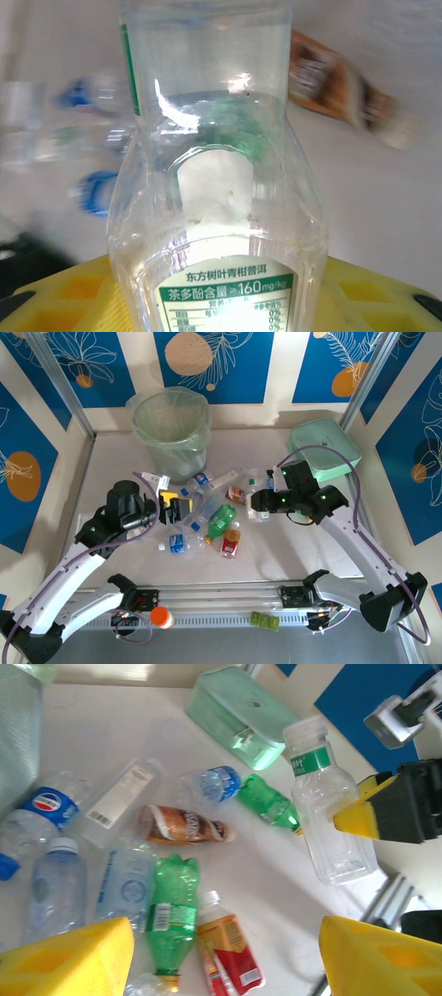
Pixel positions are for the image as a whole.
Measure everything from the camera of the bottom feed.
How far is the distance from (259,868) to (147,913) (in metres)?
0.239

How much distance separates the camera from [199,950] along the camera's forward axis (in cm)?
35.9

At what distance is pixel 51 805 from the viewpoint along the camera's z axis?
0.322 m

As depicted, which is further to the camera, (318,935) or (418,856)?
(418,856)

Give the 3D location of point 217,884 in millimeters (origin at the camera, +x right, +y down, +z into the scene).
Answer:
(-7, 87, 434)

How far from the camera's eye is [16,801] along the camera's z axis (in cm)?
31.3

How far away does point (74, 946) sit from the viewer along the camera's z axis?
71 mm

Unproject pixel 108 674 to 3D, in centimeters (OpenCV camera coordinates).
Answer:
(-24.9, -34.0, 59.1)

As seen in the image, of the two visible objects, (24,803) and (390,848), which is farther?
(390,848)

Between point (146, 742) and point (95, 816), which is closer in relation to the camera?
point (95, 816)

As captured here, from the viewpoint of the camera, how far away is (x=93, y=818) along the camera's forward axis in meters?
0.336

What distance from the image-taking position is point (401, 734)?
241mm

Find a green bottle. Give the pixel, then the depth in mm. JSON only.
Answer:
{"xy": [169, 906], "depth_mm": 319}

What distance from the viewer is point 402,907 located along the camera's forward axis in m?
0.633

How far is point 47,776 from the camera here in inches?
15.77

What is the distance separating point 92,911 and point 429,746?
15.14 inches

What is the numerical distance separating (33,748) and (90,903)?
18.8 cm

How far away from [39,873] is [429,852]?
794 millimetres
